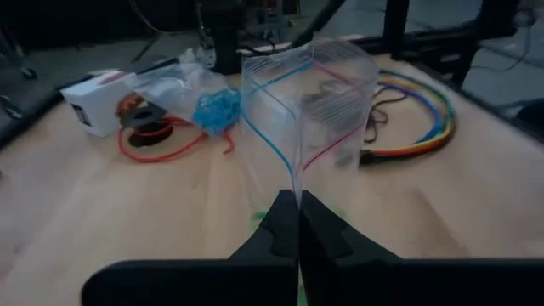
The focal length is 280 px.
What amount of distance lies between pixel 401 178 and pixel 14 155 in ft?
1.775

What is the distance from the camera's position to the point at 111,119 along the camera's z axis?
0.427 m

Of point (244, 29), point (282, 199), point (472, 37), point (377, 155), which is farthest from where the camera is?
point (472, 37)

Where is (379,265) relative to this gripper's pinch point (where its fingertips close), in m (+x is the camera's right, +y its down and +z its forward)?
(0.006, -0.002, -0.068)

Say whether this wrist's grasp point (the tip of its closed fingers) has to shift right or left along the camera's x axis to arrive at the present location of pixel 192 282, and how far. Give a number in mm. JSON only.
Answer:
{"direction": "left", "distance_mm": 21}

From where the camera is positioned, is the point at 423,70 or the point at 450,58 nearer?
the point at 423,70

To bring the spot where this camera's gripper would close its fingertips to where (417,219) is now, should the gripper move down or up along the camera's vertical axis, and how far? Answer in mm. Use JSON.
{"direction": "down", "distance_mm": 38}

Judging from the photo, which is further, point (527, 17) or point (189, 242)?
point (527, 17)

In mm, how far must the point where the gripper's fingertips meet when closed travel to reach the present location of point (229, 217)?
173

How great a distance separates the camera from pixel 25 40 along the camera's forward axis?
3.497m

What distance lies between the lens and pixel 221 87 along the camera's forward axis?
0.444 metres

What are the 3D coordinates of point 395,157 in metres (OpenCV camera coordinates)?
(0.139, 0.003, 0.314)

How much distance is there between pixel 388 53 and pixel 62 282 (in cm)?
66.3

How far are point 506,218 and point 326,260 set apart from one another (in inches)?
9.98

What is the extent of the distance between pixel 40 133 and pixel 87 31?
4223 mm

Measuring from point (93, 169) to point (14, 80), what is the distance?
4100 mm

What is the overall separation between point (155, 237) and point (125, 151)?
0.559 feet

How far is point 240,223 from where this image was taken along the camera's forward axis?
26.1 cm

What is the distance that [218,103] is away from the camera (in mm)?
404

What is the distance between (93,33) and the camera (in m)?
3.741

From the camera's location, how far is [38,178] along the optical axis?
35.5cm

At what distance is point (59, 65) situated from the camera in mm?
3542

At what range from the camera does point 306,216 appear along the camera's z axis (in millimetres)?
84

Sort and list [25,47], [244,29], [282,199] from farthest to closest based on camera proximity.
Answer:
1. [25,47]
2. [244,29]
3. [282,199]

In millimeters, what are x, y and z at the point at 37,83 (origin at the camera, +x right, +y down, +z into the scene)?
(-2641, -802, 3044)

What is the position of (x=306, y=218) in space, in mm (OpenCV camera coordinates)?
(10, 19, 83)

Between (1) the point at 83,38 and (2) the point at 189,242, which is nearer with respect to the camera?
(2) the point at 189,242
